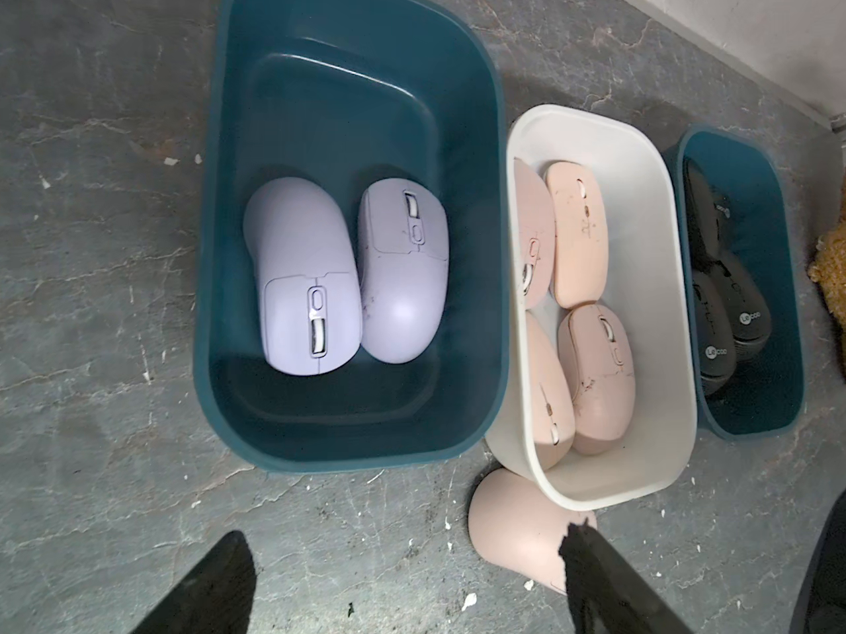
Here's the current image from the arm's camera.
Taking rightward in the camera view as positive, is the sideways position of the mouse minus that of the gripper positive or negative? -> negative
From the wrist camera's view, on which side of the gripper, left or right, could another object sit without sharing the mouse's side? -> right
